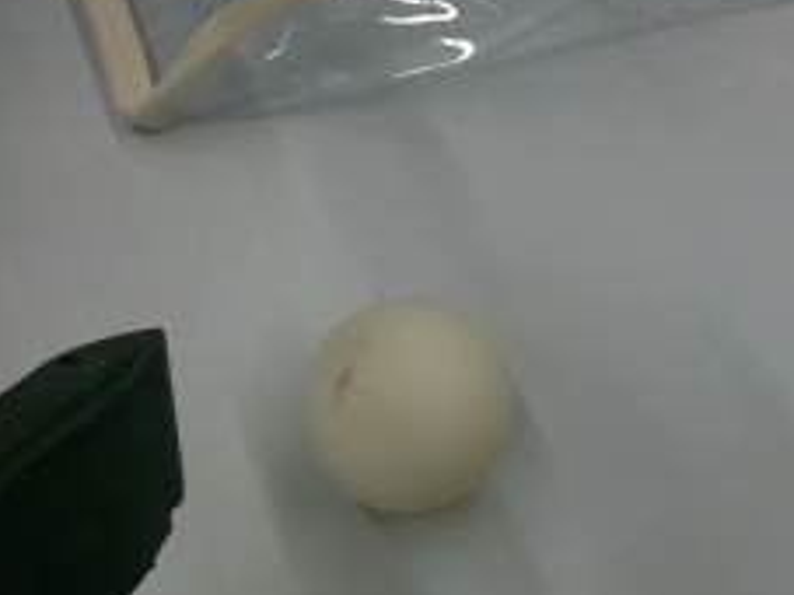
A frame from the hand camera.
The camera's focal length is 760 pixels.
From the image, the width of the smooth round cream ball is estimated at 3.6 cm.
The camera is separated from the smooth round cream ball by 12.7 cm.
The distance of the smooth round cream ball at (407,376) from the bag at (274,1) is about 10.2 cm.
